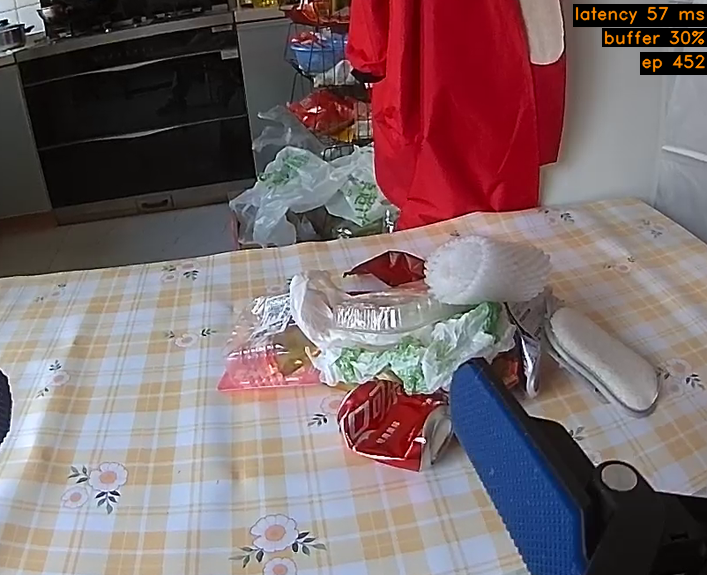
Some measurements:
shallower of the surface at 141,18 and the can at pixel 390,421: the can at pixel 390,421
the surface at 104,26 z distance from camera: 183 cm
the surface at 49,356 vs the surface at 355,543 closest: the surface at 355,543
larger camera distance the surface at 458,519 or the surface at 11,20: the surface at 11,20
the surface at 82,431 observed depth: 51 cm
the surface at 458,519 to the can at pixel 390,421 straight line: 12 cm
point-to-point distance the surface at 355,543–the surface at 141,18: 218 cm
